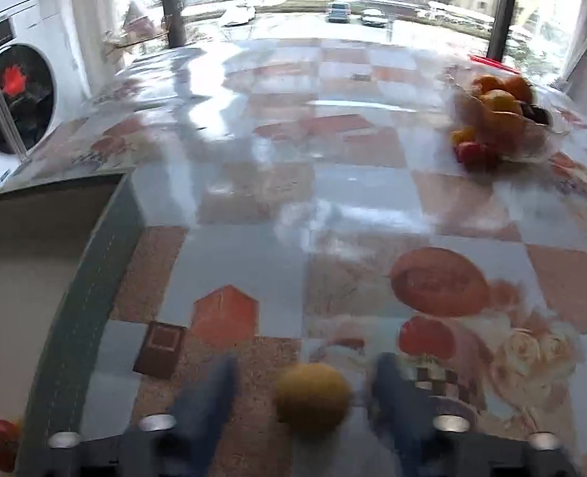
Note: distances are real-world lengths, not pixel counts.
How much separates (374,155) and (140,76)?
0.382 meters

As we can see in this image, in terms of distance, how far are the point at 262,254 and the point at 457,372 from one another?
4.21 inches

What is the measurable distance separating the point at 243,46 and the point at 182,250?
43.3 centimetres

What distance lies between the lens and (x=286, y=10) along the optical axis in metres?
2.721

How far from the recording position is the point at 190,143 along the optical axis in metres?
0.244

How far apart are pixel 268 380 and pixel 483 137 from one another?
0.237 meters

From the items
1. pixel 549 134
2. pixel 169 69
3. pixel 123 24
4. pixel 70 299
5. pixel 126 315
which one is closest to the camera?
pixel 70 299

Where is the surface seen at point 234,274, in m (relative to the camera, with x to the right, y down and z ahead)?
(-0.029, 0.017, 0.155)

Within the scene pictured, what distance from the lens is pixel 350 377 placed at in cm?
11.9

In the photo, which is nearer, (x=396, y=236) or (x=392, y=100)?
(x=396, y=236)

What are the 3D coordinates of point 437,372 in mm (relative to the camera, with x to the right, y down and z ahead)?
(59, 54, 117)

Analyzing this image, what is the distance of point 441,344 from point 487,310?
0.034m

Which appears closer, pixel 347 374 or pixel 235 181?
pixel 347 374

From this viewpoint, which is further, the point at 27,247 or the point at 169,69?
the point at 169,69

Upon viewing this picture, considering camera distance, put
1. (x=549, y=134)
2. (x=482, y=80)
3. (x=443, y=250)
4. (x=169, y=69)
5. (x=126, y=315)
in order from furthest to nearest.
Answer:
(x=169, y=69)
(x=482, y=80)
(x=549, y=134)
(x=443, y=250)
(x=126, y=315)

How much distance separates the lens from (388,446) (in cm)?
9.8

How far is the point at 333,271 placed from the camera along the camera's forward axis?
0.507 ft

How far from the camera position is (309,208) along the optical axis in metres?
0.185

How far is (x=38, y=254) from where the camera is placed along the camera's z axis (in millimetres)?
166

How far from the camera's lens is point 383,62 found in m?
0.393

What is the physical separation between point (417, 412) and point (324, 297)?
0.253 feet

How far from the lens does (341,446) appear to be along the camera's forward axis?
100mm

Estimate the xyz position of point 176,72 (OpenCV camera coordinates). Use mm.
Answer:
(-161, -233, 391)
